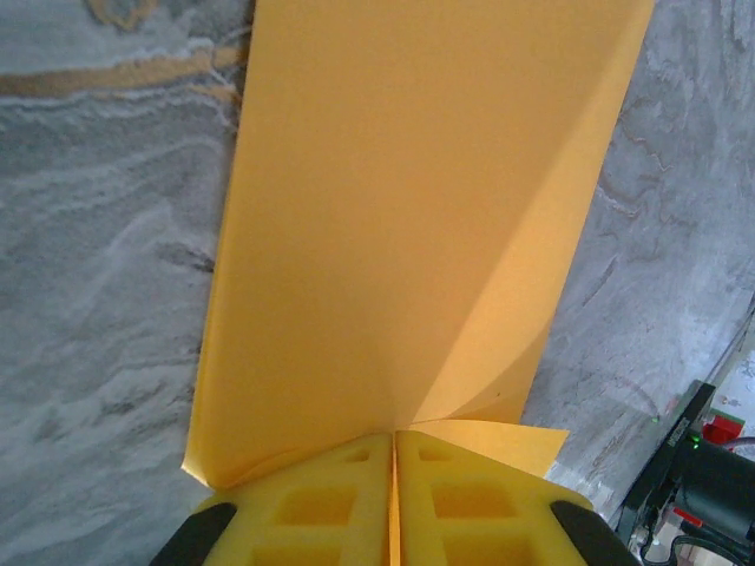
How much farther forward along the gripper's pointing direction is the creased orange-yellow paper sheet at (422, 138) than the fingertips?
The creased orange-yellow paper sheet at (422, 138): 0.006 m.
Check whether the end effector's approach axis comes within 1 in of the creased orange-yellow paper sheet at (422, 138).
No
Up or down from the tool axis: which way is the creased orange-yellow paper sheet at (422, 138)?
You'd move up.
